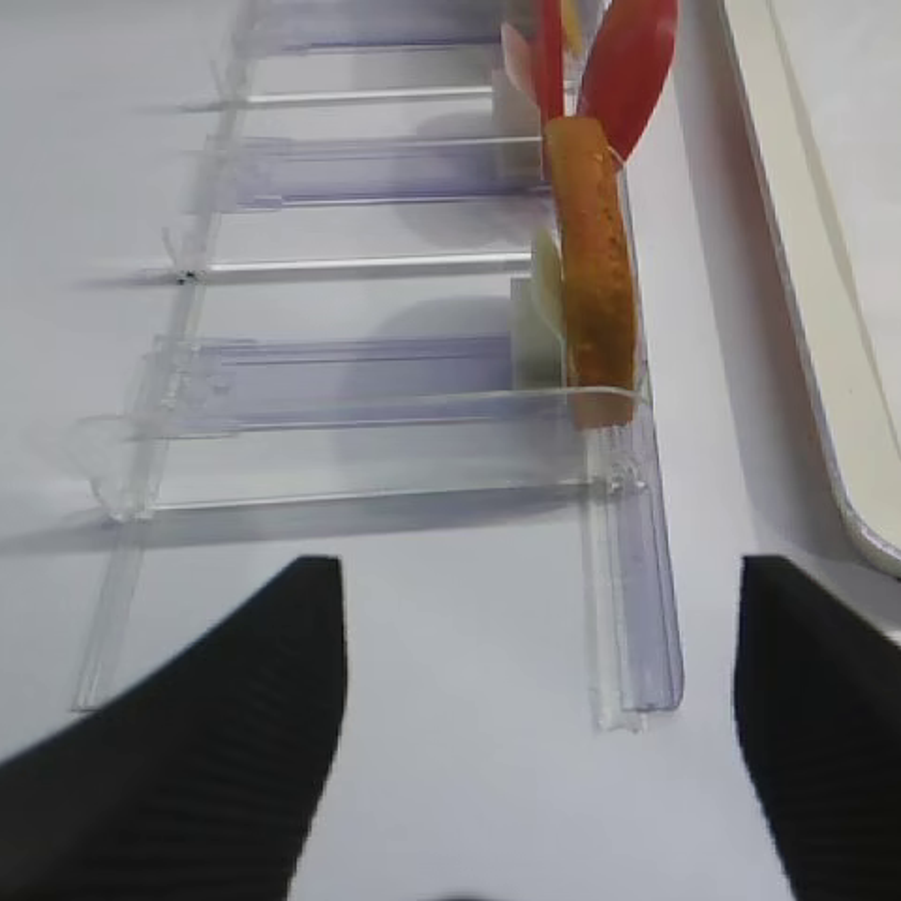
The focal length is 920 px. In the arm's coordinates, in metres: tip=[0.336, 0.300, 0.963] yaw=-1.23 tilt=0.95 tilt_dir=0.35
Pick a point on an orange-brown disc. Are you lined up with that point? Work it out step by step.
Orange-brown disc: pixel (594, 246)
Where the gripper would land if lowered vertically: (542, 825)
Gap right in the picture ≈ 0.015 m
Gap up in the picture ≈ 0.132 m
Picture right, in the arm's axes = (cos(yaw), sin(yaw)) = (cos(-1.23), sin(-1.23)) = (0.334, -0.942)
Picture up, in the arm's axes = (-sin(yaw), cos(yaw)) = (0.942, 0.334)
Move = gap right * picture right + gap up * picture up = 0.015 * (0.334, -0.942) + 0.132 * (0.942, 0.334) = (0.129, 0.030) m
Target = tip + move = (0.336, 0.300) + (0.129, 0.030) = (0.465, 0.330) m
Distance to move = sqrt(0.129^2 + 0.030^2) = 0.132 m
Lined up (within 0.02 m)? 0.132 >= 0.02, so no
